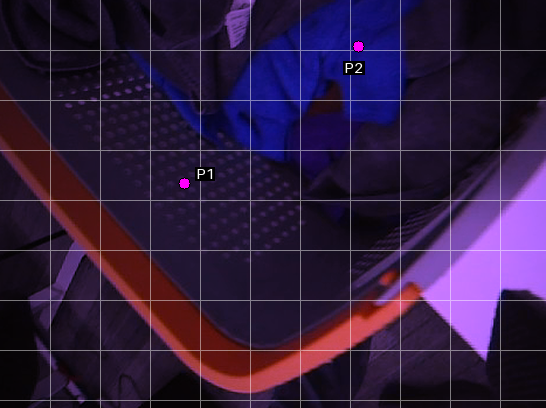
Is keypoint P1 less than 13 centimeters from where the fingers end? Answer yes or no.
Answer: No
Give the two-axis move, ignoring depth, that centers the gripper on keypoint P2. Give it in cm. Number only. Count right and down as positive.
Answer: 5.9, -2.7
